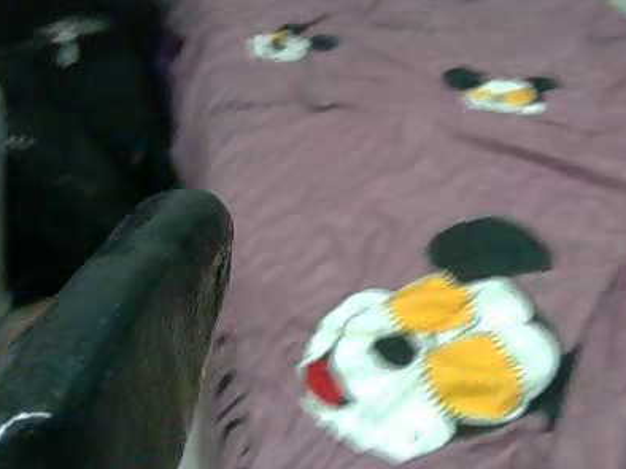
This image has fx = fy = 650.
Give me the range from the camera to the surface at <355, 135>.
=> Roughly 71.4 cm from the viewpoint.
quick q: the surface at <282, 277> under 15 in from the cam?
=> No
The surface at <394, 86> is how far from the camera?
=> The depth is 78.8 cm.
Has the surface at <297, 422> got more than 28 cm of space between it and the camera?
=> Yes
